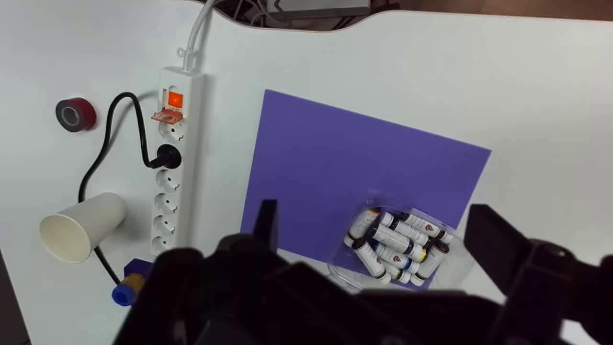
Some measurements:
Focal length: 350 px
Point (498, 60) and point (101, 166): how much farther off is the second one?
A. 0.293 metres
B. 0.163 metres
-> B
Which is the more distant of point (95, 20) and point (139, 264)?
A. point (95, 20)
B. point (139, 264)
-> B
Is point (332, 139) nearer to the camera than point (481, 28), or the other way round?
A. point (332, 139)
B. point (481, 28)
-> B
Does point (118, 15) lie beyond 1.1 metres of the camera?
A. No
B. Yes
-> A
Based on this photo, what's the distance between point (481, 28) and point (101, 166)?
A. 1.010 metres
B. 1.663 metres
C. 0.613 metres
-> C
